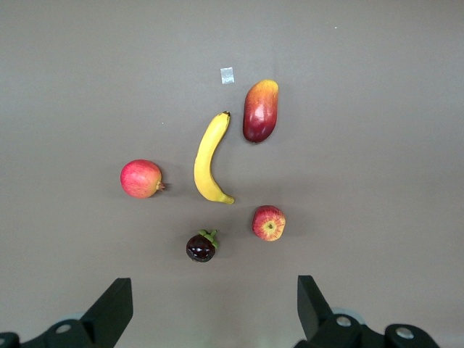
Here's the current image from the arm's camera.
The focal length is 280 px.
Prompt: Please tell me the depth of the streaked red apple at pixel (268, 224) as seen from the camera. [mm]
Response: roughly 551 mm

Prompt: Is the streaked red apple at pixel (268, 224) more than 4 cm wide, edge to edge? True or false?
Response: true

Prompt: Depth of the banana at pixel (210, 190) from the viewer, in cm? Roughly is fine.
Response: roughly 57 cm

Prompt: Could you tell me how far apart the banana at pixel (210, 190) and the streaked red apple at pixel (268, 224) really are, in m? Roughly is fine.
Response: roughly 0.13 m

